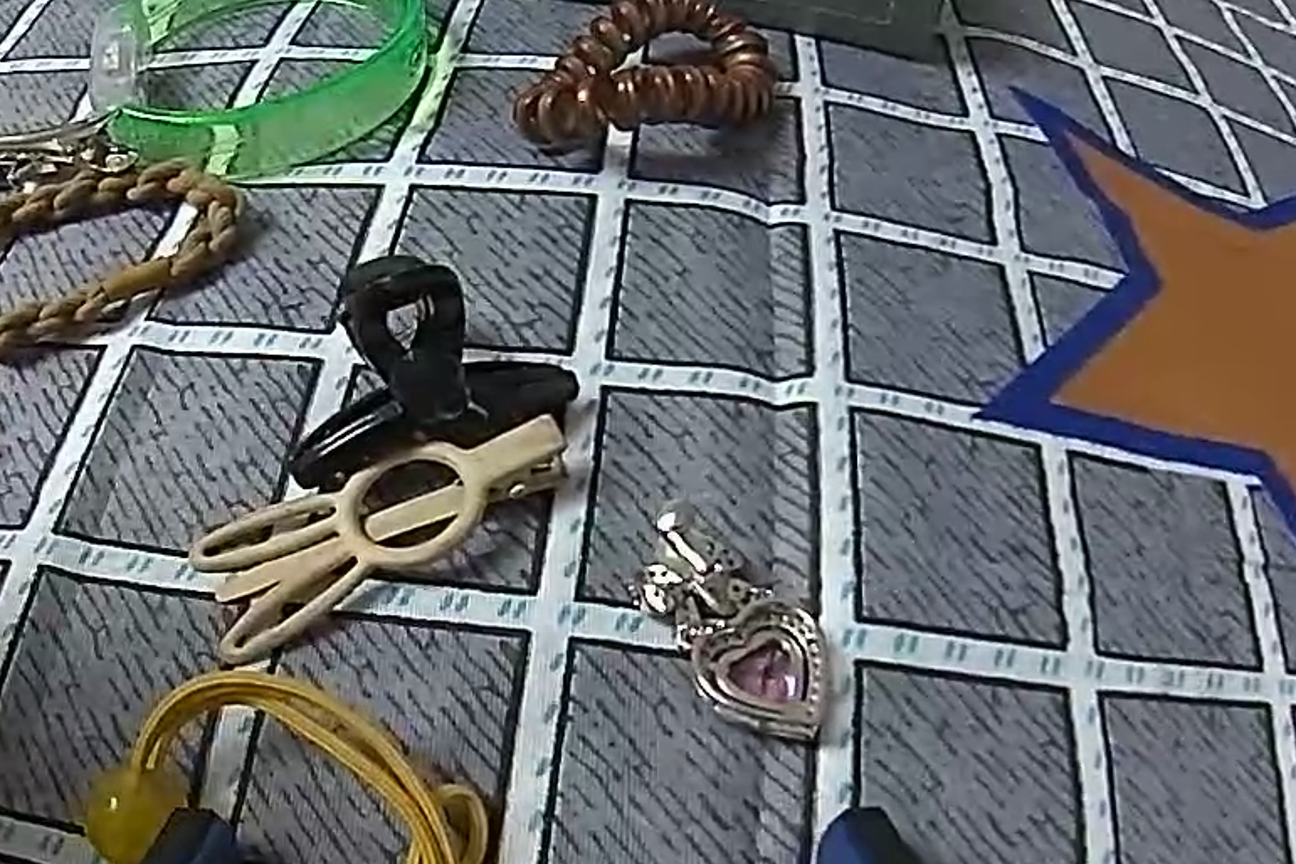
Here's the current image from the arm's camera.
Input: To pick up the heart pendant seen at (752, 661), how wide is it across? In centimeters, please. Digits only.
Output: 1.8
Input: From this vantage point, how far off is the heart pendant seen at (752, 661)? In centimeters, please. Digits only.
Output: 13.4
Input: Depth to the black clip seen at (426, 363), please. In centimeters, please. Digits only.
Output: 14.3
Input: what is distance between the heart pendant seen at (752, 661) and the black clip seen at (426, 363)
In centimeters, please. Digits only.
Output: 6.1
